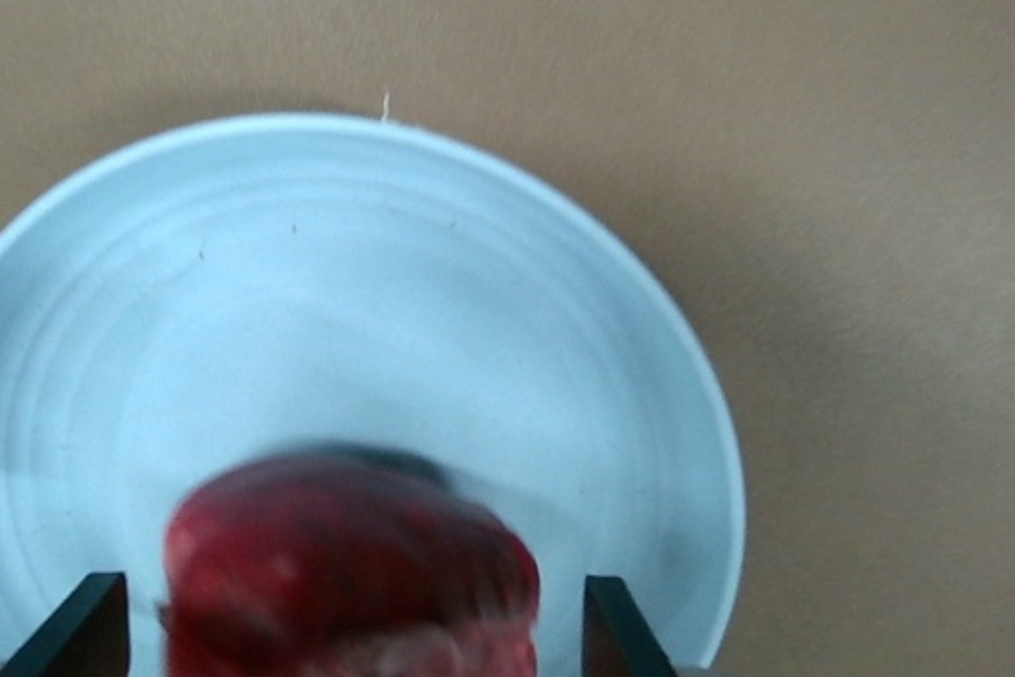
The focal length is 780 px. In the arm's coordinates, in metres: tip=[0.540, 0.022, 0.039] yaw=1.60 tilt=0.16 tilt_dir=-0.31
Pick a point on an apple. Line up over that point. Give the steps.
Apple: at (348, 632)
Spot straight below the gripper: (355, 620)
Offset right in the picture ≈ 0.001 m
Offset up in the picture ≈ 0.014 m
Picture right, in the arm's axes = (cos(yaw), sin(yaw)) = (cos(1.60), sin(1.60)) = (-0.029, 1.000)
Picture up, in the arm's axes = (-sin(yaw), cos(yaw)) = (-1.000, -0.029)
Move = offset right × picture right + offset up × picture up = 0.001 × (-0.029, 1.000) + 0.014 × (-1.000, -0.029) = (-0.014, 0.001) m
New position = tip + move = (0.540, 0.022) + (-0.014, 0.001) = (0.526, 0.023) m
Distance to move = √((-0.014)² + 0.001²) = 0.014 m
Lined up to begin with (within 0.02 m)? 0.014 < 0.02, so yes
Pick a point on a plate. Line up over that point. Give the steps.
Plate: at (318, 300)
Spot straight below the gripper: (355, 620)
Offset right in the picture ≈ -0.011 m
Offset up in the picture ≈ 0.062 m
Picture right, in the arm's axes = (cos(yaw), sin(yaw)) = (cos(1.60), sin(1.60)) = (-0.029, 1.000)
Picture up, in the arm's axes = (-sin(yaw), cos(yaw)) = (-1.000, -0.029)
Move = offset right × picture right + offset up × picture up = -0.011 × (-0.029, 1.000) + 0.062 × (-1.000, -0.029) = (-0.062, -0.013) m
New position = tip + move = (0.540, 0.022) + (-0.062, -0.013) = (0.478, 0.009) m
Distance to move = √((-0.062)² + (-0.013)²) = 0.063 m
Lined up to begin with (within 0.02 m)? 0.063 ≥ 0.02, so no
